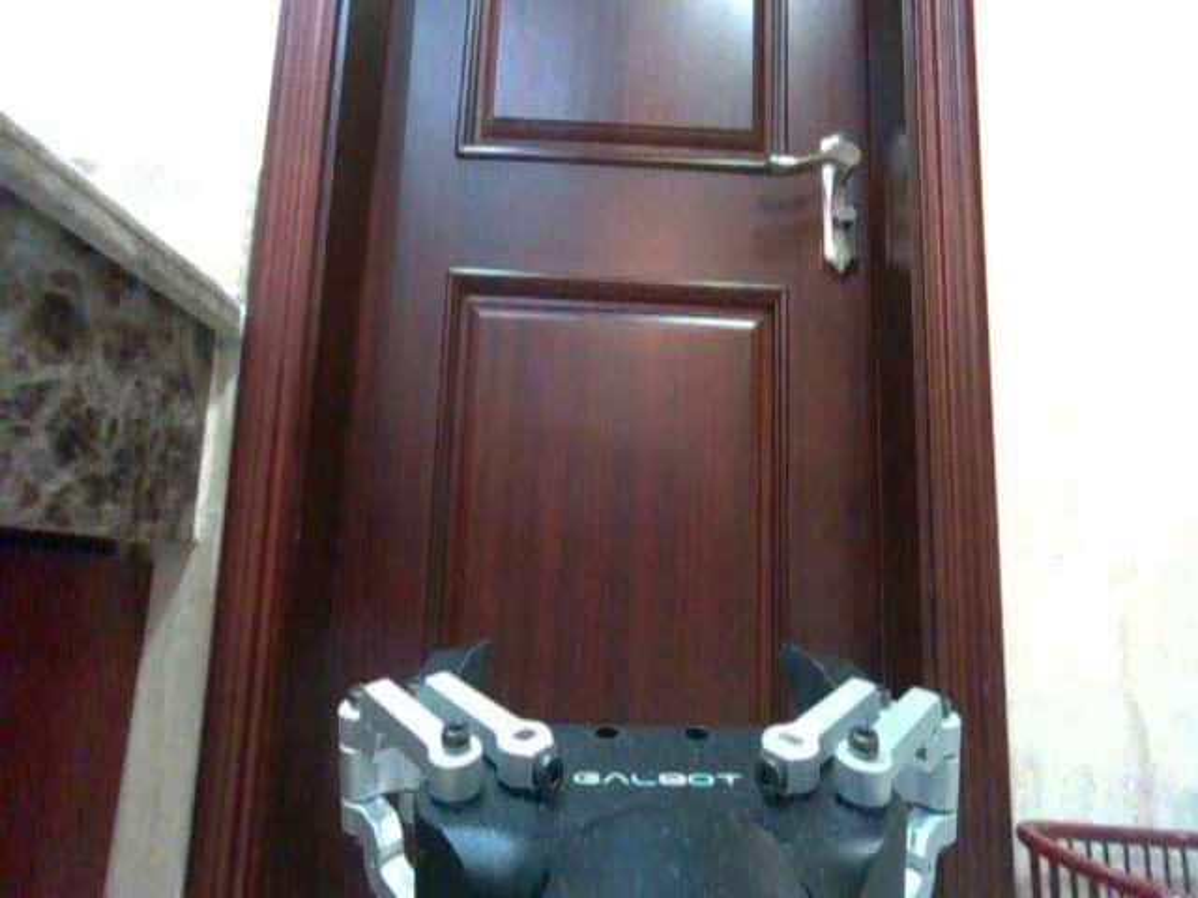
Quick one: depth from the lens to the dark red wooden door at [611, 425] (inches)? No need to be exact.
30 inches or so.
